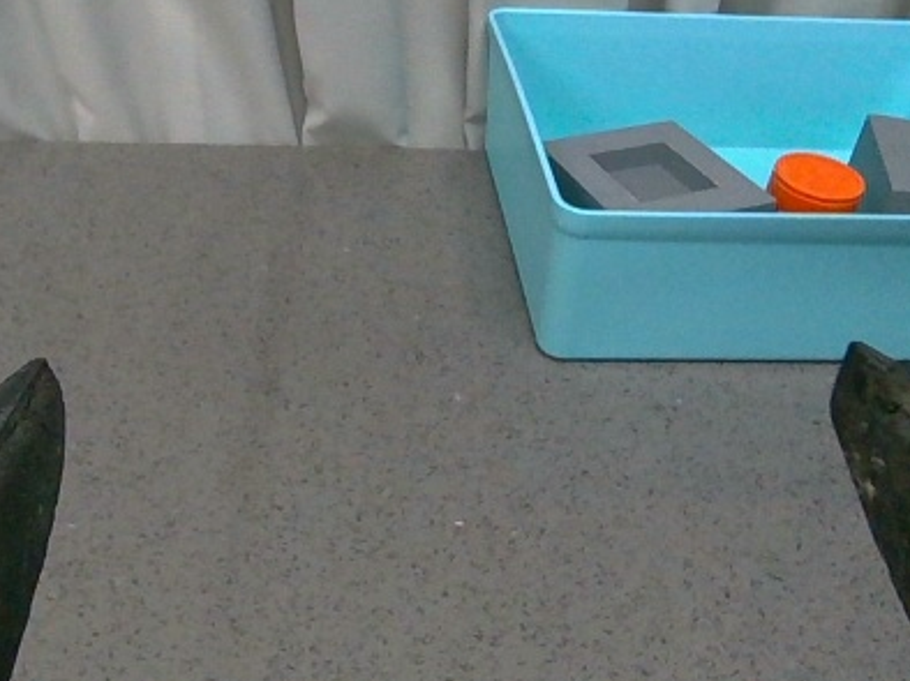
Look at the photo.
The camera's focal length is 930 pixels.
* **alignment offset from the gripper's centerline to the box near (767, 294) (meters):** right by 0.20, down by 0.19
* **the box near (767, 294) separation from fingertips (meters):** 0.40
